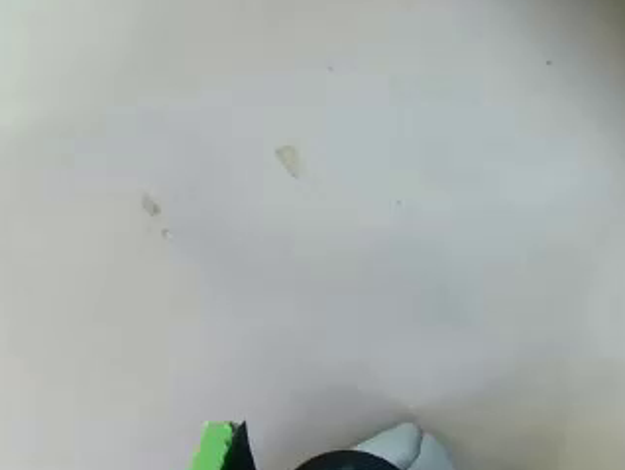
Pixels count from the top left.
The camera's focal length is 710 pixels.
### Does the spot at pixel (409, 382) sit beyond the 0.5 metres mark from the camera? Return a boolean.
false

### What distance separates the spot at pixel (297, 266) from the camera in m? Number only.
0.257

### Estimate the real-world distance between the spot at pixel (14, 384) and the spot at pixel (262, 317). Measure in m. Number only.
0.121

